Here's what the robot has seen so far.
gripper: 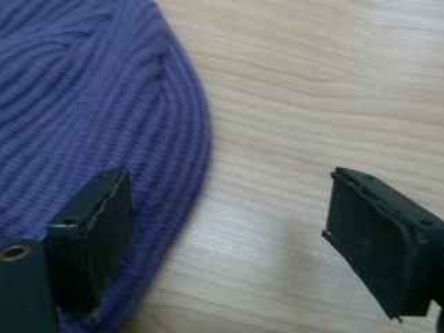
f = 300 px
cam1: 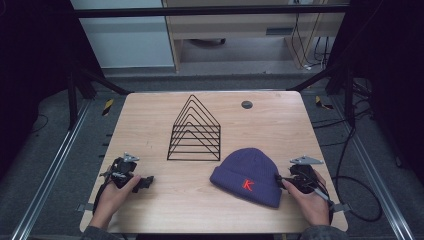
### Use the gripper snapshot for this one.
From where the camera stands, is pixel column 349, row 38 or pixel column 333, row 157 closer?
pixel column 333, row 157

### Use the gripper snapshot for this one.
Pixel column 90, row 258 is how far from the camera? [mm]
about 63 mm

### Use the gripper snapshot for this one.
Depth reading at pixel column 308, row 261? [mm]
about 121 mm

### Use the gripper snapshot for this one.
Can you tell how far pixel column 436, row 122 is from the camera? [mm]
about 151 mm

